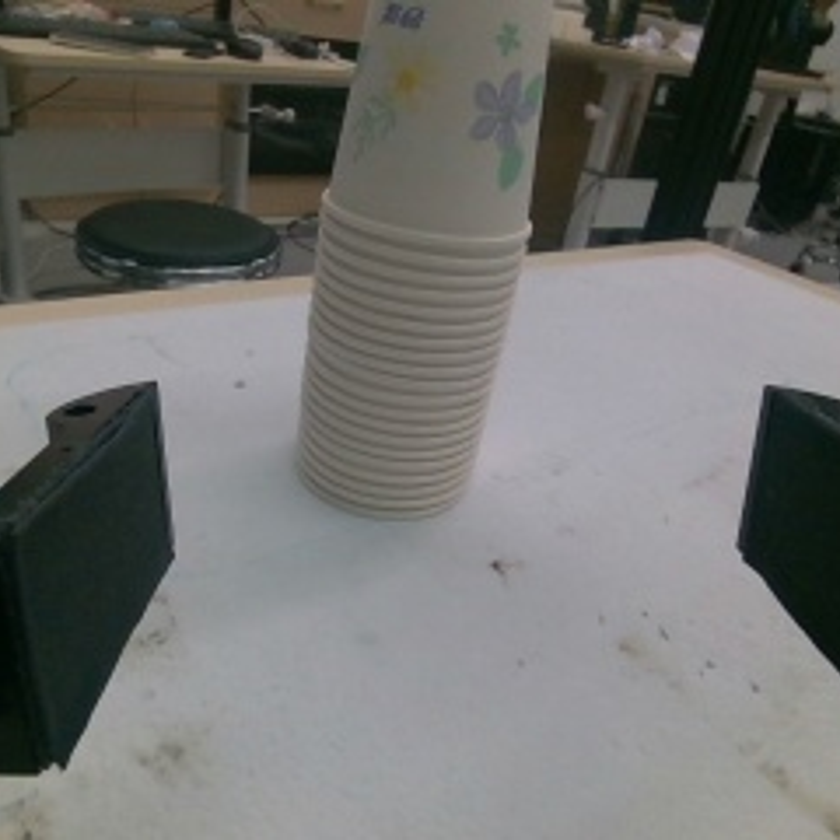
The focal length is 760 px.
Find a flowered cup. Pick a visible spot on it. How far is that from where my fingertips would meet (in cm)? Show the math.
Where the fingertips would meet: at (453, 469), depth ~ 11.4 cm
Flowered cup: at (432, 173), depth ~ 22.5 cm
Ahead = object depth - fingertip depth = 22.5 - 11.4 = 11.1 cm
Right of the fingertips ~ 0.3 cm
Down from the fingertips ~ -8.0 cm
Total distance = sqrt(ahead**2 + right**2 + down**2) = sqrt(11.1**2 + 0.3**2 + (-8.0)**2) = 13.7 cm
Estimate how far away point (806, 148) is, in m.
3.821
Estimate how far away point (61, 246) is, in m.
2.262
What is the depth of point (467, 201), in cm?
23.0
